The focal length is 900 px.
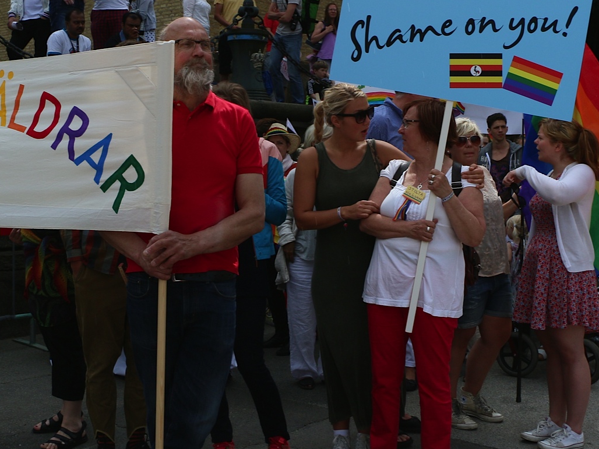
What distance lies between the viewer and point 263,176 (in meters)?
3.66

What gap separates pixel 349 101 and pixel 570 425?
2255 mm

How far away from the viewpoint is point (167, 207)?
3419 mm

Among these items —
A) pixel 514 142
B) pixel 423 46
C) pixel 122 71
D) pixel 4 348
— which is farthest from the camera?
pixel 514 142

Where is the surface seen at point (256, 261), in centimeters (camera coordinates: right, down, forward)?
(-24, 20, 490)

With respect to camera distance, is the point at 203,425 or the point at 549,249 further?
the point at 549,249

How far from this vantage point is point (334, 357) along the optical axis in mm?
4695

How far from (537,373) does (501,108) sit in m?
3.41

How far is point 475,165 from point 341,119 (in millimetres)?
817

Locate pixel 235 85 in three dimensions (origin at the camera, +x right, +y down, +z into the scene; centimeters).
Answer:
(-34, -75, 480)

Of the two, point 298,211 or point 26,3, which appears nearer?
point 298,211

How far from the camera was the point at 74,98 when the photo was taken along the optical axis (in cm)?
377

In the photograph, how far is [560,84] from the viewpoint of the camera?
4.59 meters

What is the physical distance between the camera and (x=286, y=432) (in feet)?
15.6

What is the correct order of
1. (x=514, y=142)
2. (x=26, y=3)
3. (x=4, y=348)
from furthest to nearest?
(x=26, y=3), (x=514, y=142), (x=4, y=348)

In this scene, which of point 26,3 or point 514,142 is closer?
point 514,142

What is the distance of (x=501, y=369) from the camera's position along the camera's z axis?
728cm

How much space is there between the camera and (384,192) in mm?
4561

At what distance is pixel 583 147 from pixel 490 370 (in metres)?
2.55

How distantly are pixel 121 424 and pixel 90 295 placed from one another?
4.32ft

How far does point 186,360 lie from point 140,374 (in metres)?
0.27

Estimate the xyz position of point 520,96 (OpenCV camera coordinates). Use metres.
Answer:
(1.11, -0.65, 4.53)

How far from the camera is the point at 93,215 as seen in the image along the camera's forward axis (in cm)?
363
